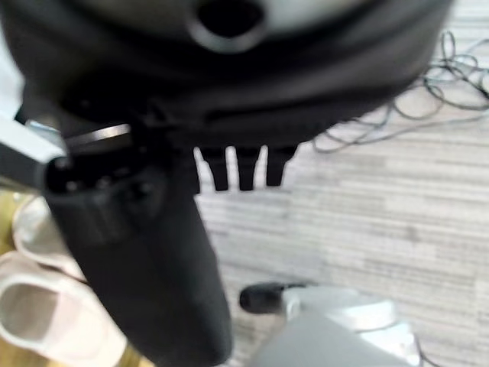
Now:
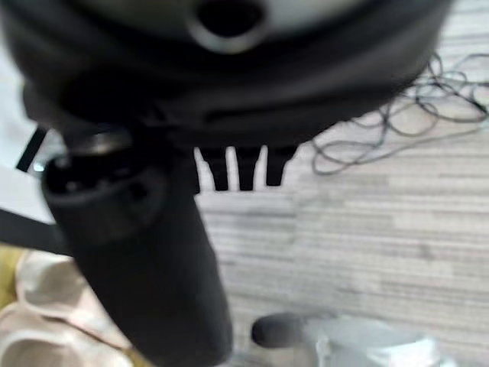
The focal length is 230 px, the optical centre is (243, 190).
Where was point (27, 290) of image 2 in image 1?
[25, 240]
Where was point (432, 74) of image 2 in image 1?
[443, 56]
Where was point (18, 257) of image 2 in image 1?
[16, 208]
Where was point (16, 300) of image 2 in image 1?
[13, 249]
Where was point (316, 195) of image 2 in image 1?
[313, 173]
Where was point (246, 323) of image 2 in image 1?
[235, 290]
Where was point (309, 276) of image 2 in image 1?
[298, 250]
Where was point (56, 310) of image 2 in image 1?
[53, 259]
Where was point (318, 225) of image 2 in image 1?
[312, 203]
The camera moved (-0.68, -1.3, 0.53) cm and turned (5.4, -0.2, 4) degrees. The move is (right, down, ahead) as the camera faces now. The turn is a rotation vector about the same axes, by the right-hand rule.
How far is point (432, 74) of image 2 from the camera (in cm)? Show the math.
Match in image 1: (443, 56)
Lens distortion: small
Corrected for the turn = (443, 56) rotated by (-5.4, 0.2, -4) degrees = (426, 71)
Parallax in x = 426 - 432 = -6 px, too small to triangulate
Depth by eye ≈ 56.1 cm
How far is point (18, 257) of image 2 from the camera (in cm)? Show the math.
Match in image 1: (16, 208)
Lens distortion: small
Corrected for the turn = (16, 208) rotated by (-5.4, 0.2, -4) degrees = (17, 246)
Parallax in y = 246 - 257 = -11 px
Pixels from centre = 246 - 190 = 56 px
Depth = (focal length × move down - pixels from centre × move ahead) / parallax = (230 × (-1.3) - 56 × 0.53) / (-11) = (-299 - 29.68) / (-11) = -328.68 / (-11) = 29.9 cm
